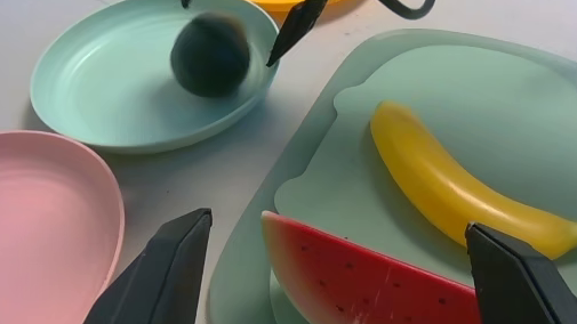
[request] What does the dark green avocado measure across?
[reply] 55 mm
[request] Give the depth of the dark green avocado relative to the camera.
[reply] 308 mm
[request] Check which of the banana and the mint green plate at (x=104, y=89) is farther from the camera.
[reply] The mint green plate
